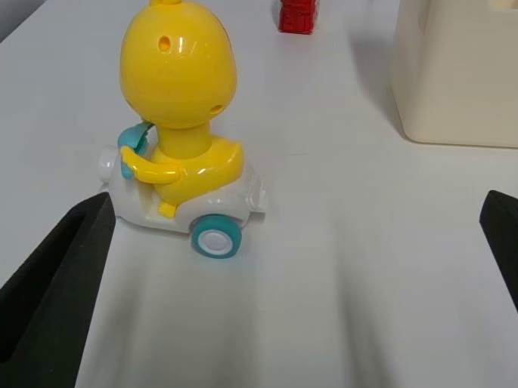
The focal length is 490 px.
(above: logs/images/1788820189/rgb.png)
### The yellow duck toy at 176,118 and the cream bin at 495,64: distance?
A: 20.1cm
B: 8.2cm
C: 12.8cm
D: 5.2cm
A

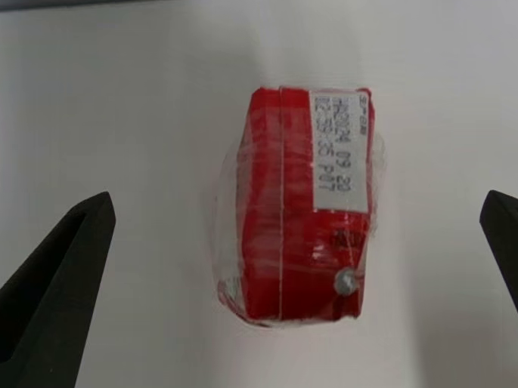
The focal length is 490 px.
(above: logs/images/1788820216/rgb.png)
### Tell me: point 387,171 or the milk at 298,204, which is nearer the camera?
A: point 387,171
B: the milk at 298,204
B

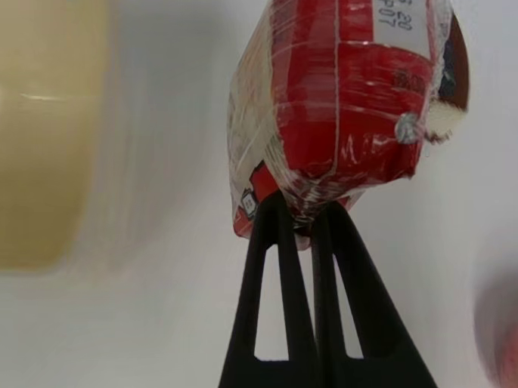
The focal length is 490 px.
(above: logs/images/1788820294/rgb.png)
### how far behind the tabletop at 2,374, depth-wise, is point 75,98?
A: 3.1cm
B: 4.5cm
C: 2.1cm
B

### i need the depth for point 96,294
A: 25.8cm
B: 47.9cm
A

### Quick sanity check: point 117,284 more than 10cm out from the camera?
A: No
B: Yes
B

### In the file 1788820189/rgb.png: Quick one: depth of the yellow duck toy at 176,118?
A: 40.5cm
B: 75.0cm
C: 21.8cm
C

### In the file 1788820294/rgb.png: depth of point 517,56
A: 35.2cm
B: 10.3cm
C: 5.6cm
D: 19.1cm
A

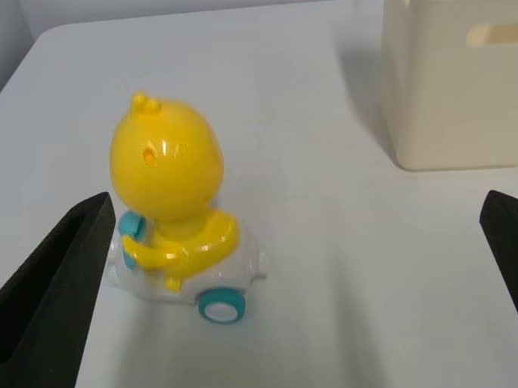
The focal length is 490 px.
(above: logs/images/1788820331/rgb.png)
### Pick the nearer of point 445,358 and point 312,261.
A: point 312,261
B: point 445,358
B

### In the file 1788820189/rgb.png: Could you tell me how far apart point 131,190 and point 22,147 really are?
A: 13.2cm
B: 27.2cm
A

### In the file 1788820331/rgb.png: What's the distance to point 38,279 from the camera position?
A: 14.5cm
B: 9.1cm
B

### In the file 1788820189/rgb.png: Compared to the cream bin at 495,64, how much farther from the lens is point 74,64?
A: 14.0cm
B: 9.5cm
A

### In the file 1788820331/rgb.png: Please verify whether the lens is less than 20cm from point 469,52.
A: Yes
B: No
B

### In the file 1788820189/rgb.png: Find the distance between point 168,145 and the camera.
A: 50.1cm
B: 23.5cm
B

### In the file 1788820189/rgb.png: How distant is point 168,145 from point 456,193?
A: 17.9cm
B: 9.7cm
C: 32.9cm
A

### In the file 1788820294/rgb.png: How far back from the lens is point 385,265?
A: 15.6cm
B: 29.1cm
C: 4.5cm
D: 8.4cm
B

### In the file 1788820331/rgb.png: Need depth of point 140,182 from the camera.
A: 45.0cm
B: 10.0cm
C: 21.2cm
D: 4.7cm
C

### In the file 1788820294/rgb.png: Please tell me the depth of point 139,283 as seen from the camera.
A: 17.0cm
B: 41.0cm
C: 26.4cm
C

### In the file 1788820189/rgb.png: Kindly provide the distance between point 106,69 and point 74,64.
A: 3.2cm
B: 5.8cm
A

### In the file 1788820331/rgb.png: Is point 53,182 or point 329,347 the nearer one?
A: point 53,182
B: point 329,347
B

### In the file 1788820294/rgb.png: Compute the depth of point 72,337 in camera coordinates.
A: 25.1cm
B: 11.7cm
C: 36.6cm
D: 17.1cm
A

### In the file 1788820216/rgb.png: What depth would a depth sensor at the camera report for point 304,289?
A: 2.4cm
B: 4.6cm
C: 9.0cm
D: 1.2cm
C

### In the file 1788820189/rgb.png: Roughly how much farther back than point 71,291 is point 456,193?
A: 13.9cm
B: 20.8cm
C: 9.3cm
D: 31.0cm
B

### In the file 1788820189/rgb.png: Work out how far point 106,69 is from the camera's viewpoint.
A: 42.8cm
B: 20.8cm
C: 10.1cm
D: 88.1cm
A

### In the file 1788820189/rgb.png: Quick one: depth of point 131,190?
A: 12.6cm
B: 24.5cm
B

